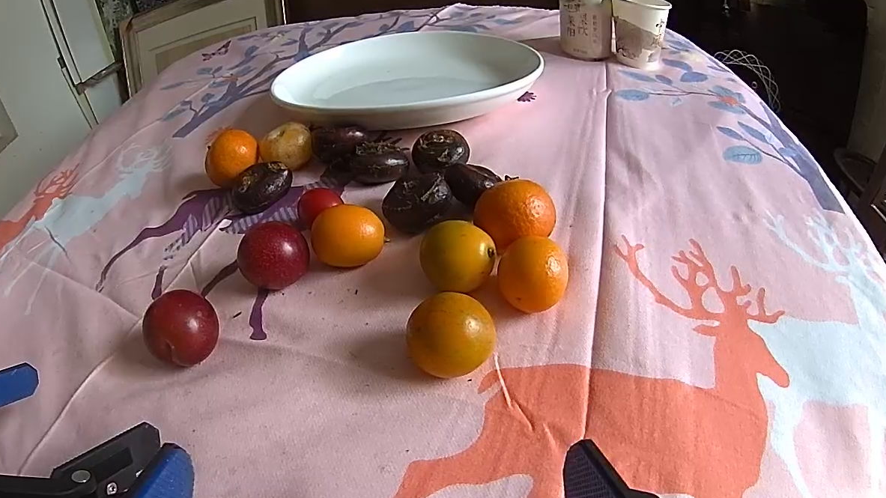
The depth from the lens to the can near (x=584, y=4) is 0.39m.
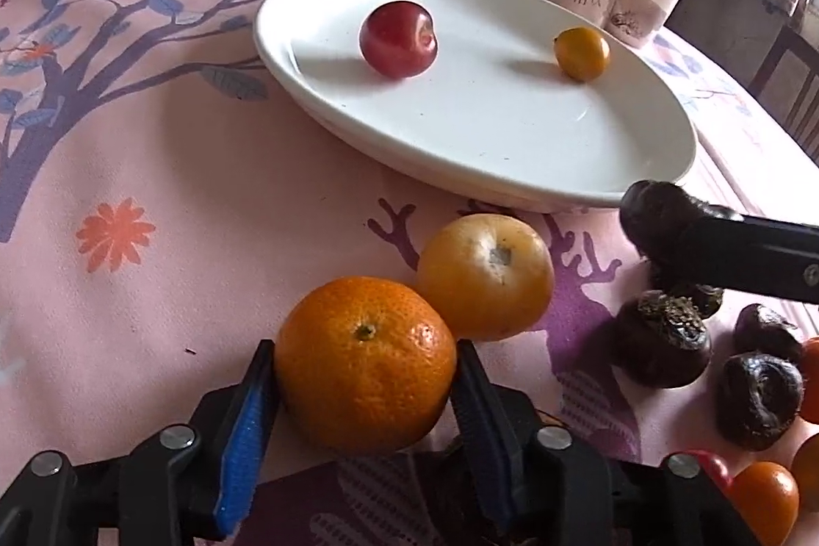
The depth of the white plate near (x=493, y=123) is 0.22m.
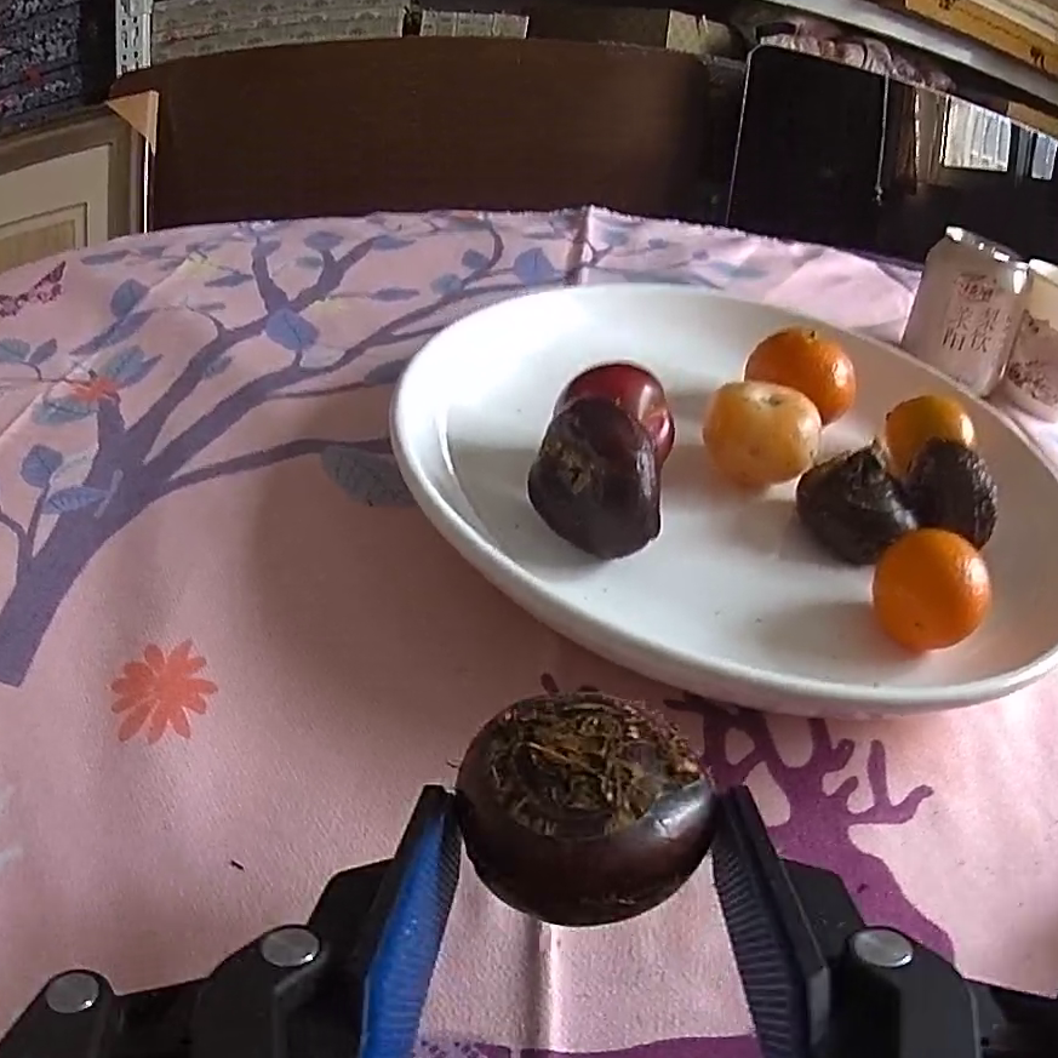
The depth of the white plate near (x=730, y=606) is 0.22m.
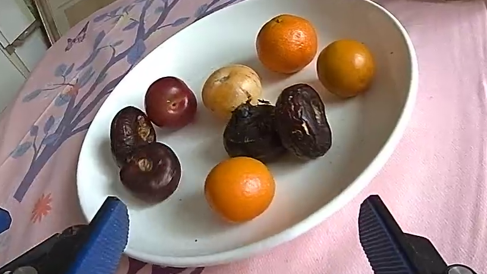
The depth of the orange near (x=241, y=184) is 0.18m.
